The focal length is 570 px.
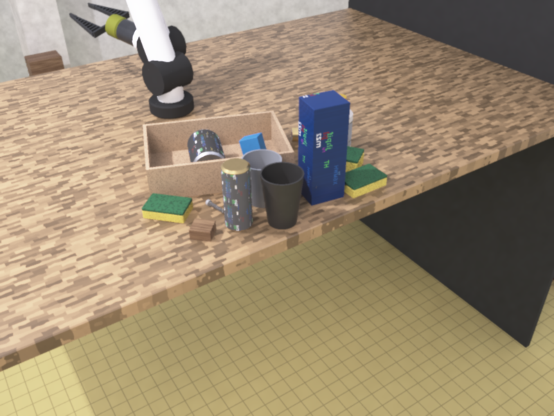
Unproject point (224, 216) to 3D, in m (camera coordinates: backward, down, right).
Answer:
(-1.122, 0.017, -0.104)

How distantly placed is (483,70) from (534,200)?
445mm

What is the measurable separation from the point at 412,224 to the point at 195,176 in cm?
141.2

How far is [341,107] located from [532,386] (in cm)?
137.7

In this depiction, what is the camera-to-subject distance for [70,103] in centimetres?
155.5

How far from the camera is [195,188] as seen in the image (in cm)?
117.3

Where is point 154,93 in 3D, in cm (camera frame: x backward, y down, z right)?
(-145.5, -29.0, -31.2)

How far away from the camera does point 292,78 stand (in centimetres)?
168.4

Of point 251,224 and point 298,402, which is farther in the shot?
point 298,402

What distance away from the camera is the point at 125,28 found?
1.517m

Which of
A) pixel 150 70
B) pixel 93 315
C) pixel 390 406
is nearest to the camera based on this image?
pixel 93 315

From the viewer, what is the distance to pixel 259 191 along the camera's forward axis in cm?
111.6

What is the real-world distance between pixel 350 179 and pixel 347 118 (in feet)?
0.509

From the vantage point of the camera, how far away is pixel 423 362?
1.996 meters

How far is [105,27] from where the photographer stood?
5.068 ft

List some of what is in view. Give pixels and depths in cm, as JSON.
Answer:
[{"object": "cup", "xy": [282, 195], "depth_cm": 103.0}, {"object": "block", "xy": [252, 143], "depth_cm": 122.2}, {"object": "sponge", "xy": [167, 208], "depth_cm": 110.3}]

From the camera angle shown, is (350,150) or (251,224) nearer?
(251,224)

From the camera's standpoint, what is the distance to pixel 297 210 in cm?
107.6
